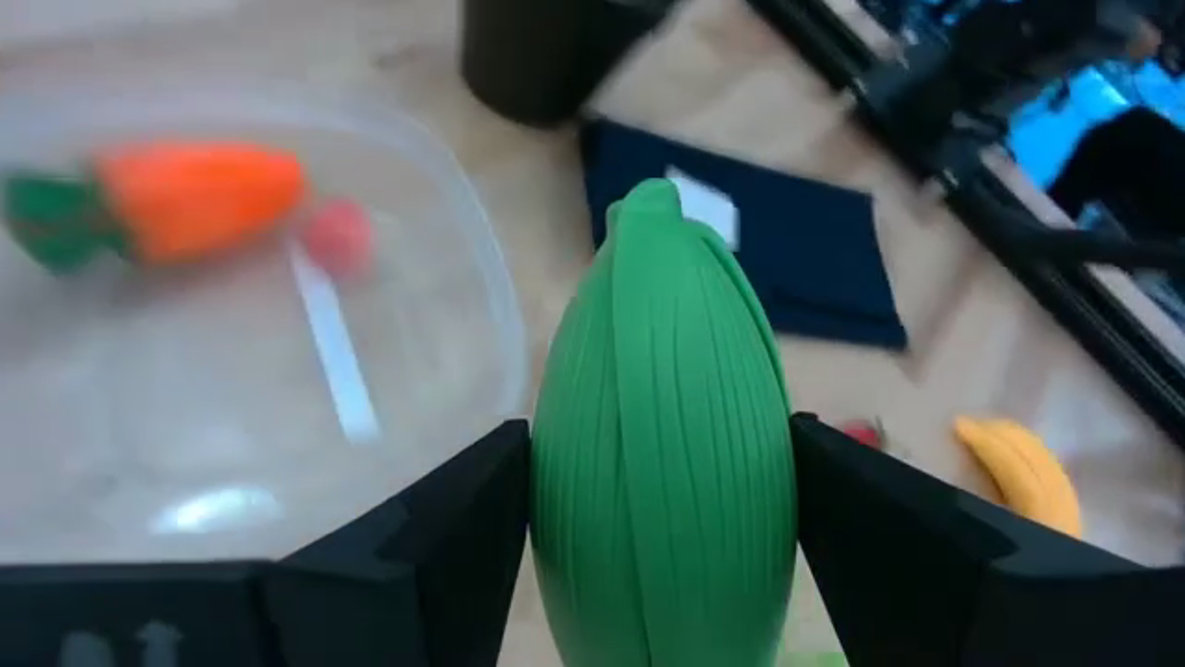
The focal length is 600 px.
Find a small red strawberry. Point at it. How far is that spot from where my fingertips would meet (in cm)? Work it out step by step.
Where the fingertips would meet: pixel (654, 444), depth: about 11.0 cm
Small red strawberry: pixel (337, 232), depth: about 23.4 cm
Forward = object depth - fingertip depth = 23.4 - 11.0 = 12.4 cm
Right of the fingertips: about -11.2 cm
Down from the fingertips: about -6.1 cm
Total distance = sqrt(forward^2 + right^2 + down^2) = sqrt(12.4^2 + (-11.2)^2 + (-6.1)^2) = 17.8 cm
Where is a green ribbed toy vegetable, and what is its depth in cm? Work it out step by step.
Pixel: (663, 427)
Edge pixels: (532, 422), (787, 422)
Span in pixels = 787 - 532 = 255 px
True span: about 4.2 cm
Depth = focal length * true span / span in pixels = 600 * 4.2 / 255 = 9.9 cm
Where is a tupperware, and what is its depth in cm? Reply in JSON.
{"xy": [223, 334], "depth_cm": 22.3}
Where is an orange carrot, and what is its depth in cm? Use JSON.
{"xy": [187, 195], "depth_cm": 20.5}
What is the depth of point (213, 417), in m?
0.209
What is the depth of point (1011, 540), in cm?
6.2
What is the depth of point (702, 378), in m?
0.092
